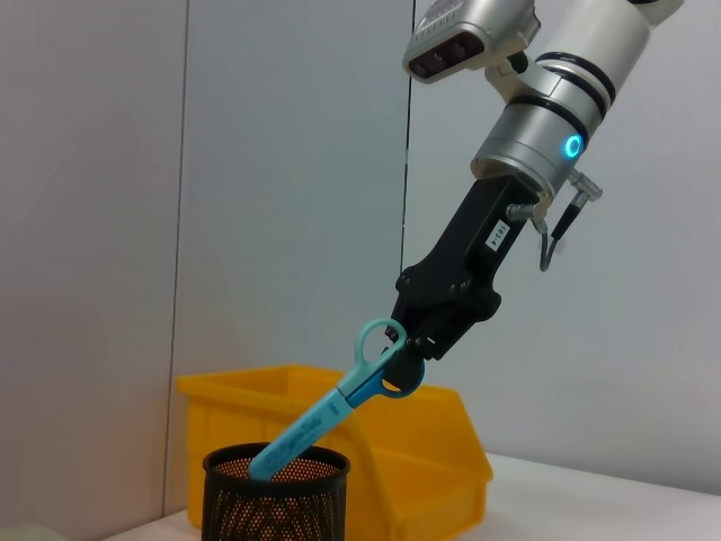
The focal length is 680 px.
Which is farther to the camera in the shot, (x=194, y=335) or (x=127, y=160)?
(x=194, y=335)

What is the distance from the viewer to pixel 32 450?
481mm

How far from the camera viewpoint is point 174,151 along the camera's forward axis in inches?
22.62

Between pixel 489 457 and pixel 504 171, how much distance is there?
0.525 meters

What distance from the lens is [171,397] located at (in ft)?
1.924

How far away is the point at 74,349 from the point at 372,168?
0.456m

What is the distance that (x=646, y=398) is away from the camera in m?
0.783

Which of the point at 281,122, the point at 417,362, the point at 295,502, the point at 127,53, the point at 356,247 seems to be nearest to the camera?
the point at 295,502

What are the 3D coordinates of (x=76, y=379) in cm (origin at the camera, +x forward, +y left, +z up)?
(50.7, 20.3, -7.8)

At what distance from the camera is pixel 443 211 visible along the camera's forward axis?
2.958 ft

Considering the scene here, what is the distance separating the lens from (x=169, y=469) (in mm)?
589

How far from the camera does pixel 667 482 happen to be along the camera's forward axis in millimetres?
771

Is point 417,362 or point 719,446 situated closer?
point 417,362

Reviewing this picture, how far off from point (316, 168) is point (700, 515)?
0.512m

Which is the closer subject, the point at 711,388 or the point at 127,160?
the point at 127,160

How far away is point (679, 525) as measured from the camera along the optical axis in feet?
2.055

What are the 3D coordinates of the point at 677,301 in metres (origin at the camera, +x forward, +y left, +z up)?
(0.770, -0.361, -0.031)

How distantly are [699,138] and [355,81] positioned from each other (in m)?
0.389

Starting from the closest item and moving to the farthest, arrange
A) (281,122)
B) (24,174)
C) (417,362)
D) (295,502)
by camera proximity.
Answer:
(295,502), (417,362), (24,174), (281,122)

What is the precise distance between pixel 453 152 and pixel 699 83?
28.7 centimetres

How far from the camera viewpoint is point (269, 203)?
685 millimetres

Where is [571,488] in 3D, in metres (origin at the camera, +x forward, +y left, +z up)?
(0.724, -0.229, -0.225)

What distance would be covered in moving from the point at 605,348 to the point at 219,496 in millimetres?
576
